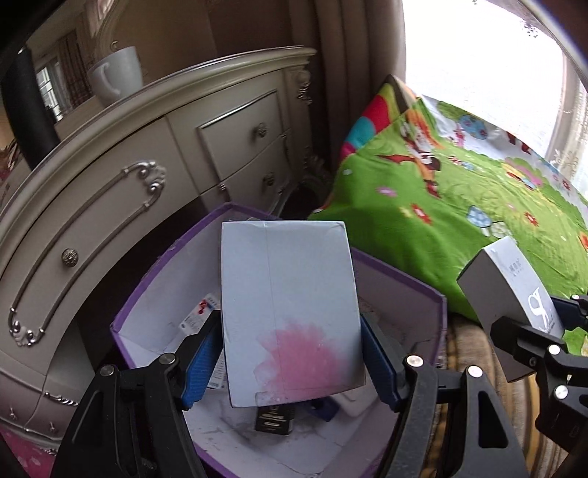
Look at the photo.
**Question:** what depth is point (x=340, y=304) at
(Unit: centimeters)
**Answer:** Approximately 10.4 centimeters.

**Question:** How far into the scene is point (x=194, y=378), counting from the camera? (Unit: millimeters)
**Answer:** Approximately 71 millimeters.

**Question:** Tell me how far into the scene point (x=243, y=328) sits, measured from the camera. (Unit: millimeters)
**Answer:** Approximately 92 millimeters.

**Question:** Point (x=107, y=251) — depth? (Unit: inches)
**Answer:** Approximately 10.1 inches.

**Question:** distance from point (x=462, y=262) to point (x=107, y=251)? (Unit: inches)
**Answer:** Approximately 18.5 inches.

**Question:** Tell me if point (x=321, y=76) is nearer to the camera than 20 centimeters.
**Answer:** No.

